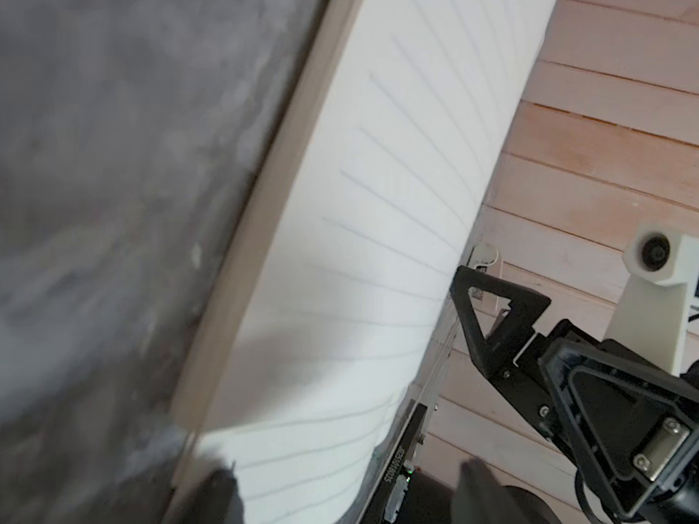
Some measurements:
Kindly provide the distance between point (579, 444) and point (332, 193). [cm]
22.2 cm

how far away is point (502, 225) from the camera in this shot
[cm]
66.4 cm

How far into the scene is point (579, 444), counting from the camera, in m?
0.251 m

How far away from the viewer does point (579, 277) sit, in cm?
64.6 cm

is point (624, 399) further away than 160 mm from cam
Yes

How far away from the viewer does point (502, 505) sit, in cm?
8.3 cm

